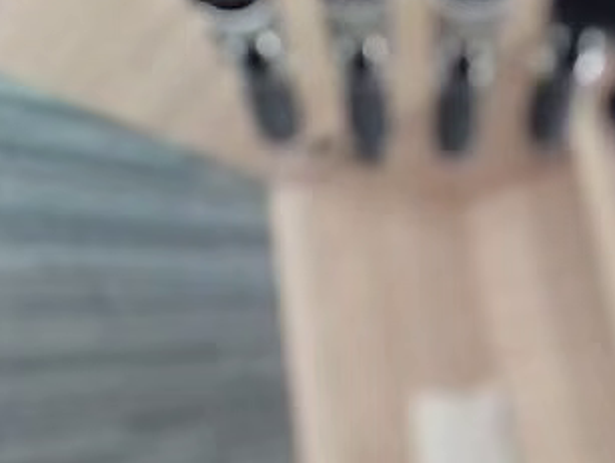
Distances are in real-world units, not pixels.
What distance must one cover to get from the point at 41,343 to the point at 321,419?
26.4cm

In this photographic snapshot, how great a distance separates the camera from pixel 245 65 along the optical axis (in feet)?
0.440

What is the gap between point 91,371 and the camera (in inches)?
24.55

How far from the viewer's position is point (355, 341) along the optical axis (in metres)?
0.616

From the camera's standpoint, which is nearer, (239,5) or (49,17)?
(239,5)

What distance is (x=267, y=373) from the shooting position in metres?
0.680

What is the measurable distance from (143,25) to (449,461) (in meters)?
0.456

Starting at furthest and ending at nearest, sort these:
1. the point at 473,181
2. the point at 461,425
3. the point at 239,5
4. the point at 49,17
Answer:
the point at 473,181, the point at 461,425, the point at 49,17, the point at 239,5

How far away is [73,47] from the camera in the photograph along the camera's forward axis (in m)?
0.540

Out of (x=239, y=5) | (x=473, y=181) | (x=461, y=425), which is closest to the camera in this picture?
(x=239, y=5)

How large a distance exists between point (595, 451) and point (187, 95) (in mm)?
499

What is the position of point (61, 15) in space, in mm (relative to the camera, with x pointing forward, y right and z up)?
(501, -162, 141)

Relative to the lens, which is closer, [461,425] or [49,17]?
[49,17]

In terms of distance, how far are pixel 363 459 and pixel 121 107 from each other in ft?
1.272

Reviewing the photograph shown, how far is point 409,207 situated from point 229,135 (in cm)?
20.1

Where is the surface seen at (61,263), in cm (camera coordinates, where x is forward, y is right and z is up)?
(65.7, -23.0, -3.6)

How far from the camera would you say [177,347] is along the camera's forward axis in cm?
65.7

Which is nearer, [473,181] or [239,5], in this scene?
[239,5]

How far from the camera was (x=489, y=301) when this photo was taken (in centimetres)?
70.2

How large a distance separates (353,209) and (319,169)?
5.6cm

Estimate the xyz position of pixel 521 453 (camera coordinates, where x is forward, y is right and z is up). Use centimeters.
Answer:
(62.3, 22.9, -23.8)

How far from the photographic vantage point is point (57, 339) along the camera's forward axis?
0.627 meters

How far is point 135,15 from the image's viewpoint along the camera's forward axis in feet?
1.582
